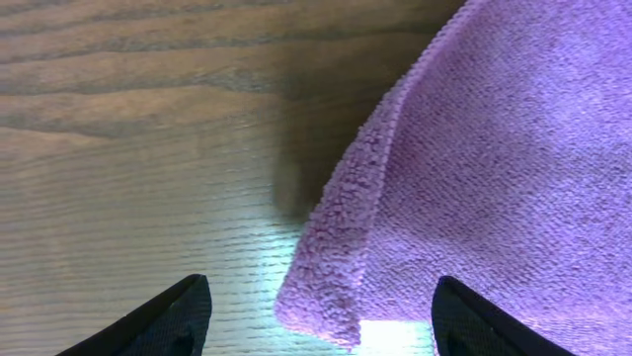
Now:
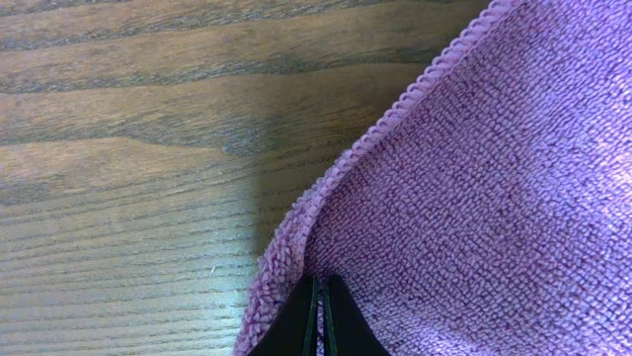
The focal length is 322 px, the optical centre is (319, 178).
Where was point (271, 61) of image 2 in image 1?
[319, 30]
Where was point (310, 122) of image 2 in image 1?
[346, 75]
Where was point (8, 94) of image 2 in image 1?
[119, 53]
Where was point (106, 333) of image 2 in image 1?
[180, 239]
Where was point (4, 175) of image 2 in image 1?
[110, 115]
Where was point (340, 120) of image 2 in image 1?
[367, 73]
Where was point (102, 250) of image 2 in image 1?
[182, 173]
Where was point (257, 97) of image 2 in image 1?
[307, 56]
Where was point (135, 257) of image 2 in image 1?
[208, 178]
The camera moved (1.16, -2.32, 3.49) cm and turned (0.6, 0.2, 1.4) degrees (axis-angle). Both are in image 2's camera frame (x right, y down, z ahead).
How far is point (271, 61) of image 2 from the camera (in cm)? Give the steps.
Match in image 1: (319, 30)
Lens distortion: small
Corrected for the turn = (319, 30) rotated by (-0.6, -0.2, -1.4) degrees = (314, 34)
Shift in x = 314 - 271 = 43 px
Pixels from centre = 314 - 319 = -5 px
Depth = (focal length * move right - pixels from centre * move ahead) / shift = (322 * 1.16 - (-5) * 3.49) / 43 = (373.52 - (-17.45)) / 43 = 390.97 / 43 = 9.1 cm
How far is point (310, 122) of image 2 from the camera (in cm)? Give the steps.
Match in image 1: (346, 75)
Lens distortion: small
Corrected for the turn = (346, 75) rotated by (-0.6, -0.2, -1.4) degrees = (342, 78)
Shift in y = 78 - 122 = -44 px
Pixels from centre = 78 - 178 = -100 px
Depth = (focal length * move down - pixels from centre * move ahead) / shift = (322 * (-2.32) - (-100) * 3.49) / (-44) = (-747.04 - (-349)) / (-44) = -398.04 / (-44) = 9.0 cm
